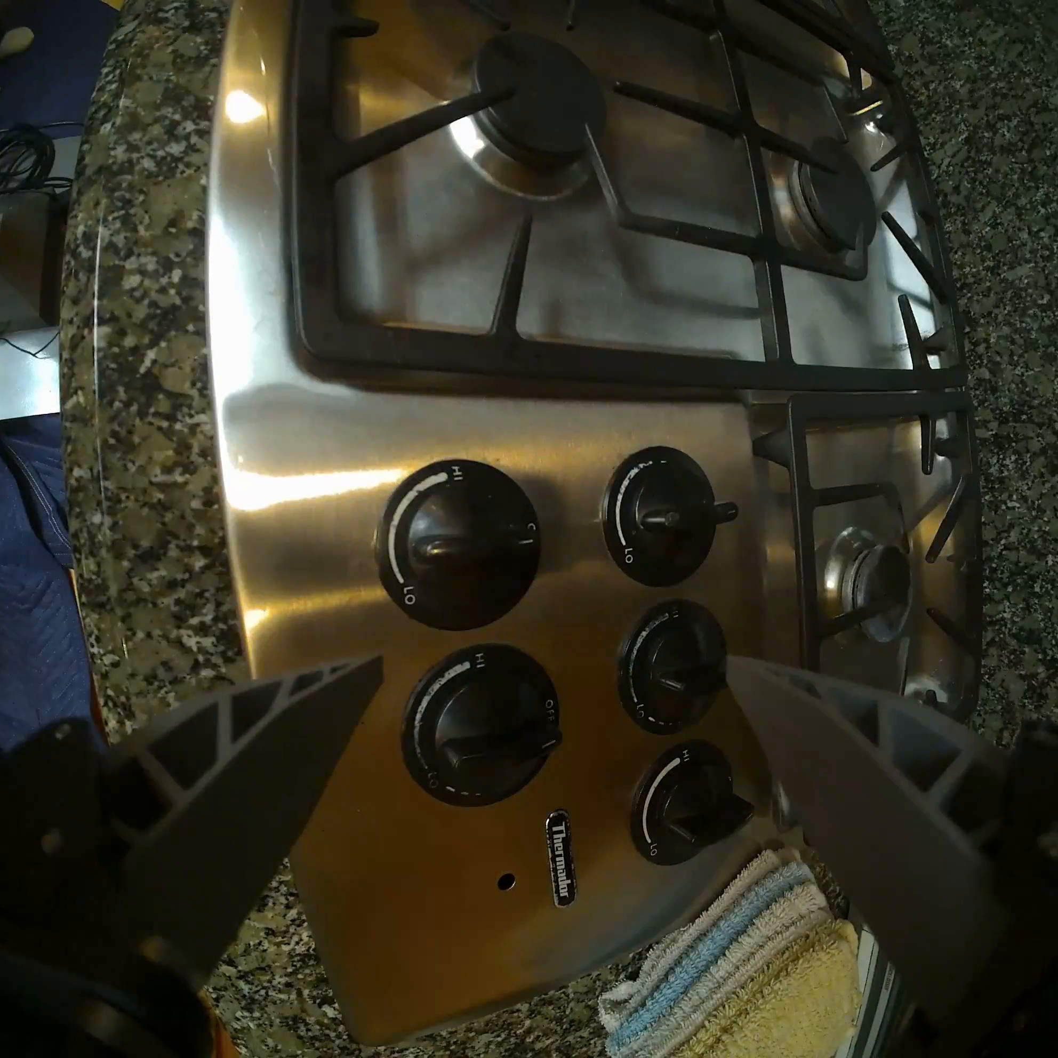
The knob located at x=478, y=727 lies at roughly 20.2 cm from the camera.
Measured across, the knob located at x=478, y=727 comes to 6.8 cm.
